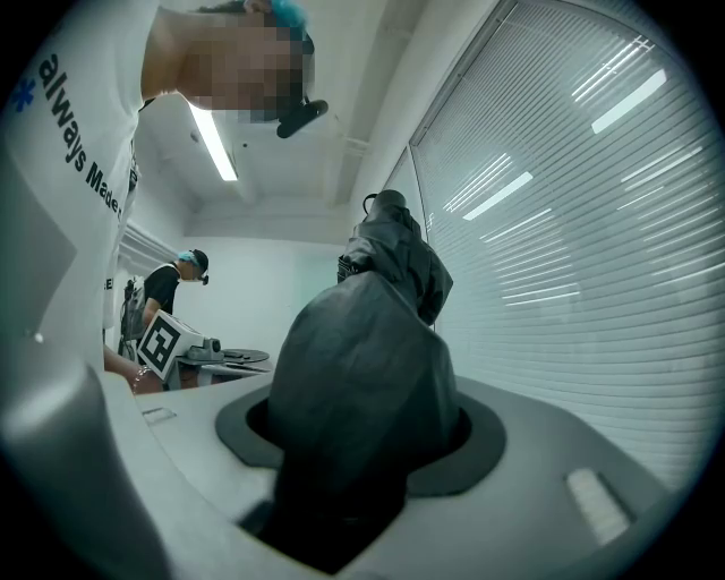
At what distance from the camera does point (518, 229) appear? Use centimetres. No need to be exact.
approx. 40 cm

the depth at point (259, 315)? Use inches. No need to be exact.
approx. 99 in

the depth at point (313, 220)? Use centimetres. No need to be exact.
approx. 319 cm

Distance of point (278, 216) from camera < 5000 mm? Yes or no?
yes

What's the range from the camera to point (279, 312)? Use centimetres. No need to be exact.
approx. 259 cm

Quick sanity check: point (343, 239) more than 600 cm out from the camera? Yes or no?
no

